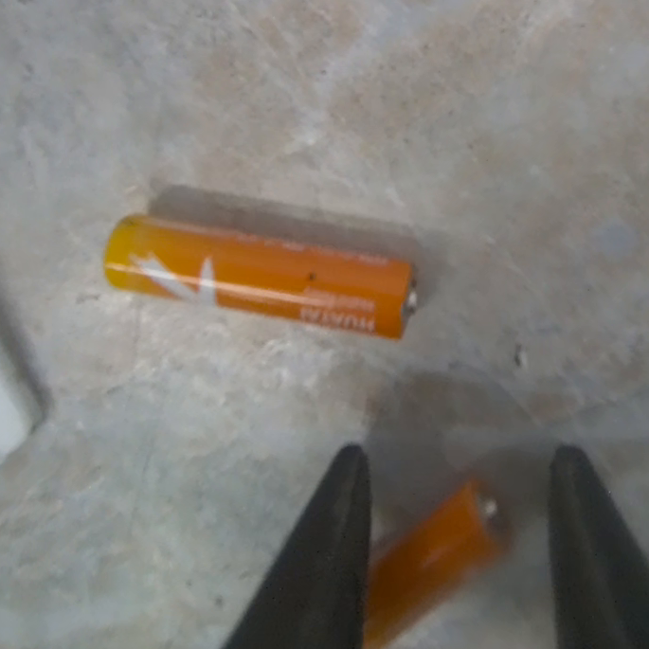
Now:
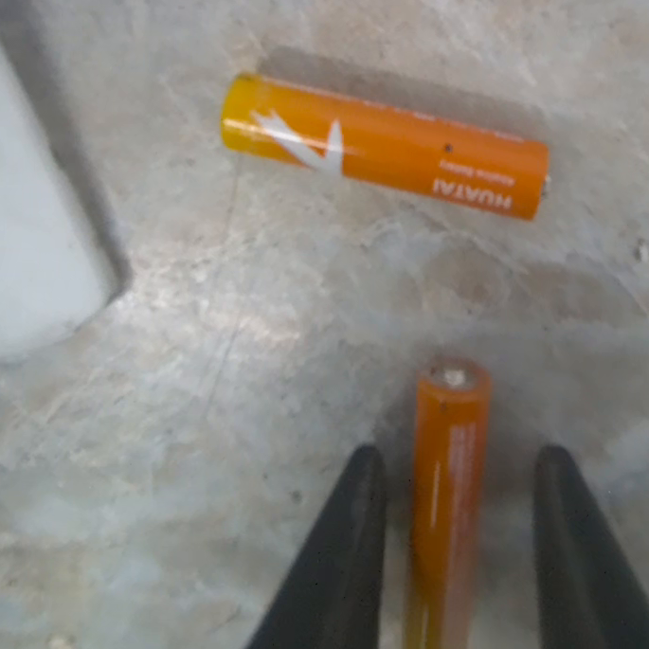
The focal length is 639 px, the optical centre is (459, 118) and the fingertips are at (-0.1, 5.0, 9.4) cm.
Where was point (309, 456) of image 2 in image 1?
[228, 563]
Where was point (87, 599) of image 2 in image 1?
out of view
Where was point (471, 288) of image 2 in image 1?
[363, 400]
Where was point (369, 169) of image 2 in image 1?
[240, 300]
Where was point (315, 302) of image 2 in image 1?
[220, 420]
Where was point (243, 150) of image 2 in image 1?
[127, 289]
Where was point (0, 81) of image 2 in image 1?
out of view
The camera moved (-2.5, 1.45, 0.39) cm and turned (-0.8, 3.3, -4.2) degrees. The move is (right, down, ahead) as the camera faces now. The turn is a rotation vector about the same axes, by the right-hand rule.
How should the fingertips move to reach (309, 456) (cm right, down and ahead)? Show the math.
Same point in image 1: (228, 563)
Lens distortion: small
Corrected for the turn = (228, 563) rotated by (0.8, -3.3, 4.2) degrees = (155, 541)
Parallax in x = 155 - 309 = -154 px
Pixels from centre = 155 - 459 = -304 px
Depth = (focal length * move right - pixels from centre * move ahead) / parallax = (639 * (-2.5) - (-304) * 0.39) / (-154) = (-1597.5 - (-118.56)) / (-154) = -1478.94 / (-154) = 9.6 cm
Right of the camera ≈ -2.2 cm
Down from the camera ≈ 4.8 cm
From the fingertips = (right, down, depth) - fingertips = (-2.2, 4.8, 9.6) - (-0.1, 5.0, 9.4) = (-2.1, -0.2, 0.2) cm
Would the fingertips close on that exact spot? maybe
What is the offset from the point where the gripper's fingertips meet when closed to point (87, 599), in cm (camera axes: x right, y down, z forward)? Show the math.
Same point in image 1: out of view, so can't triangulate
Estimated depth ≈ 10.1 cm
Right of the camera ≈ -5.9 cm
Down from the camera ≈ 7.1 cm
From the fingertips = (right, down, depth) - fingertips = (-5.9, 7.1, 10.1) - (-0.1, 5.0, 9.4) = (-5.8, 2.1, 0.7) cm
Would the fingertips close on that exact spot? no
